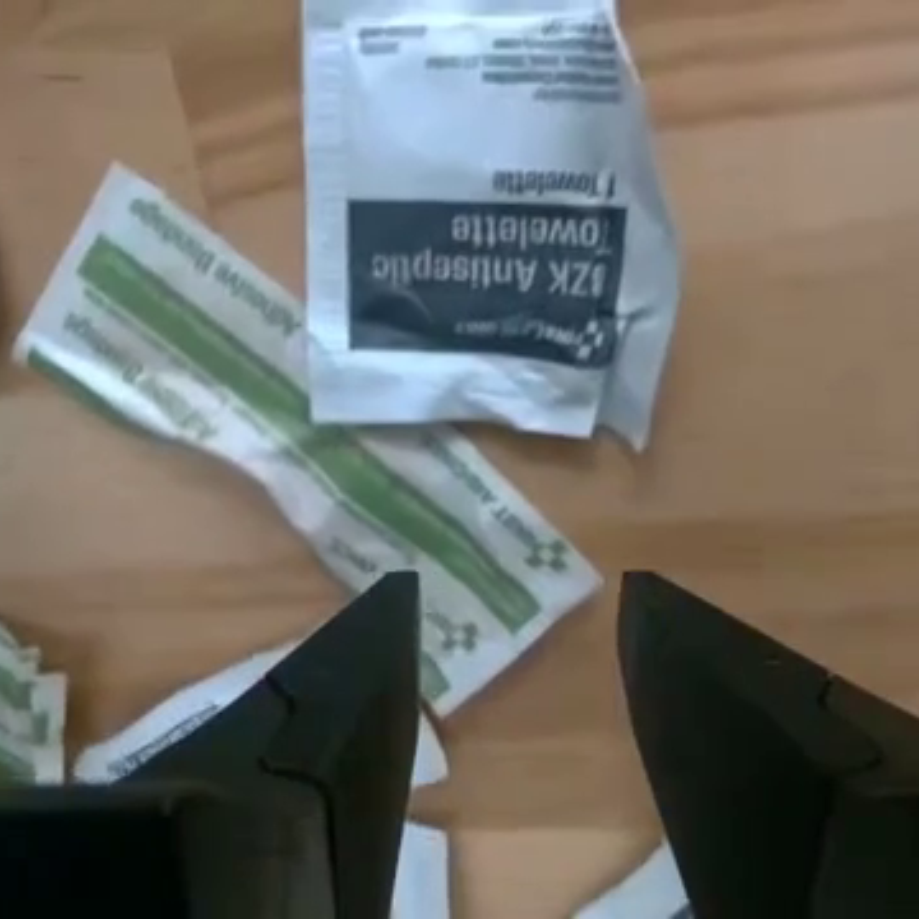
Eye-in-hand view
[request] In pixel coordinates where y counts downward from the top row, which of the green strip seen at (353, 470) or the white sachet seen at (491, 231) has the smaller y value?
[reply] the white sachet
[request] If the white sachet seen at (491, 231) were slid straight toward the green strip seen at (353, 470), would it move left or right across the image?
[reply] left
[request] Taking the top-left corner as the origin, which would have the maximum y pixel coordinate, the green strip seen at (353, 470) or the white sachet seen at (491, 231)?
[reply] the green strip
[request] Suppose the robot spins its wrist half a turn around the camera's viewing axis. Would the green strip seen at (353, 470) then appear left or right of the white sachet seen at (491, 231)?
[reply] right
